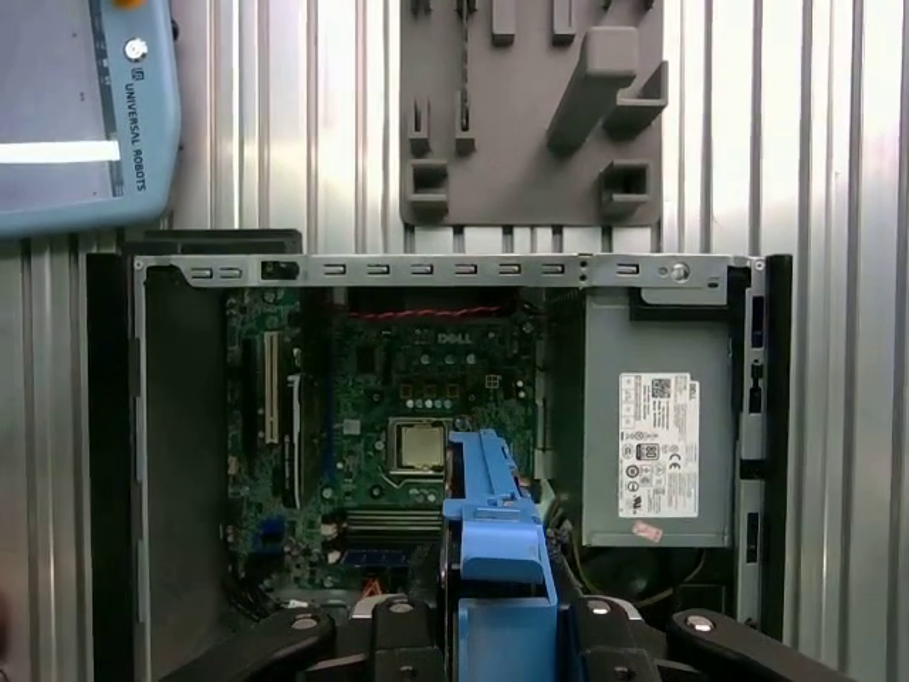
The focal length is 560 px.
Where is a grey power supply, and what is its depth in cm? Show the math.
Position in the image: (661, 428)
Edge pixels: (641, 321), (641, 544)
Size in pixels = 544 - 321 = 223 px
Actual size ≈ 12.0 cm
Depth = focal length · actual size / size in pixels = 560 · 12.0 / 223 = 30.1 cm
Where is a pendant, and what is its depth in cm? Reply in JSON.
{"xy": [71, 114], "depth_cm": 42.3}
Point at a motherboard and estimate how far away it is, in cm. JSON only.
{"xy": [405, 428], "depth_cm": 43.7}
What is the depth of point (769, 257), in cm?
28.5
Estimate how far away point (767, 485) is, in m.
0.286
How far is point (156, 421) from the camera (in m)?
0.309
